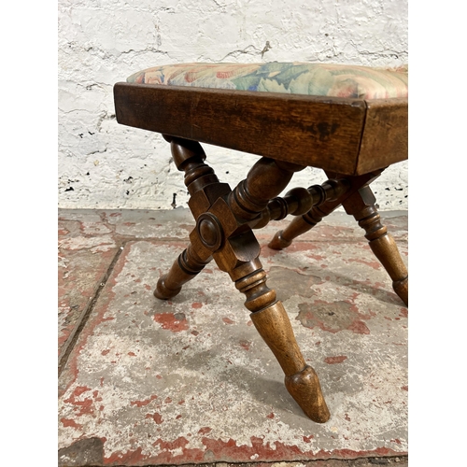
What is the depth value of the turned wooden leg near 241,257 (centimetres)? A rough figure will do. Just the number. 73
